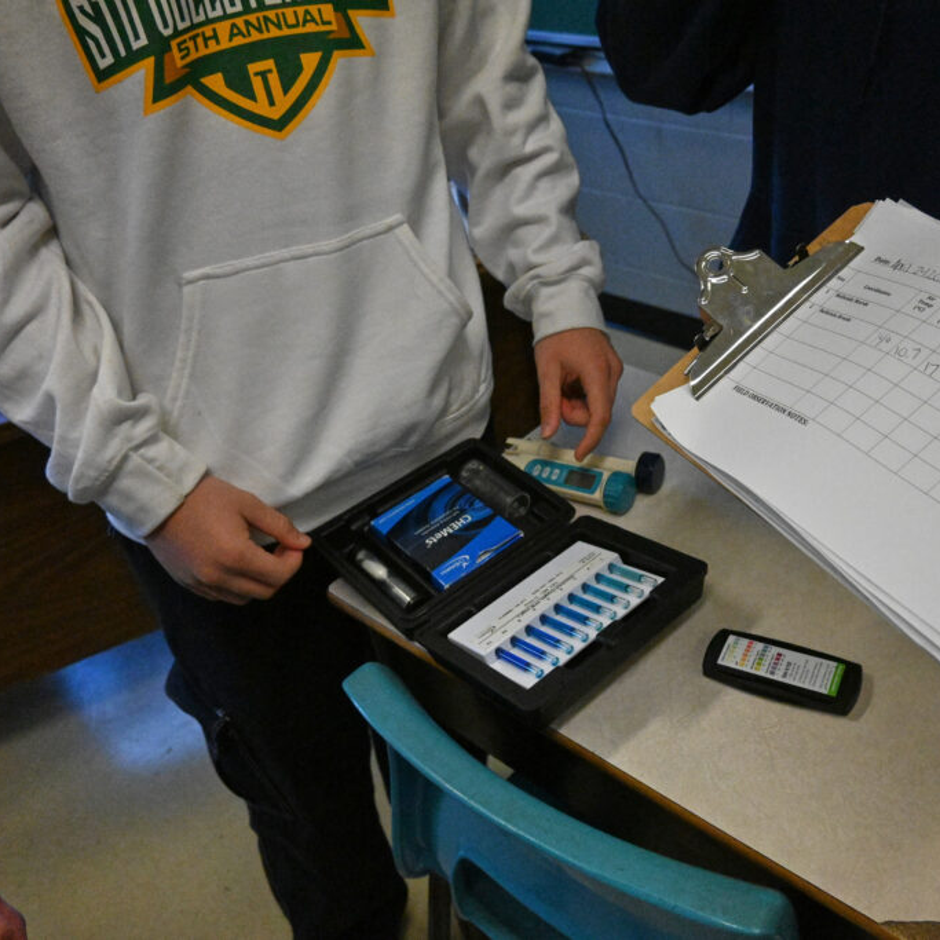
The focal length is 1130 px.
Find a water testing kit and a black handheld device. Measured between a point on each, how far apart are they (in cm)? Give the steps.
Water testing kit: at (508, 578), depth ≈ 79.6 cm
Black handheld device: at (783, 670), depth ≈ 74.9 cm
Difference across the image ≈ 19.3 cm
Depth difference = 79.6 - 74.9 = 4.7 cm
Distance = √(difference across the image² + depth difference²) = √(19.3² + 4.7²) = 19.9 cm
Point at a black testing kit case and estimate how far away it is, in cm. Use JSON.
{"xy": [505, 573], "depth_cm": 80.3}
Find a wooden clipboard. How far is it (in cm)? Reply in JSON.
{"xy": [679, 380], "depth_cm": 74.2}
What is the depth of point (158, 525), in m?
0.776
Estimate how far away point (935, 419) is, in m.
0.675
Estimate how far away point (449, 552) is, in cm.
82.8
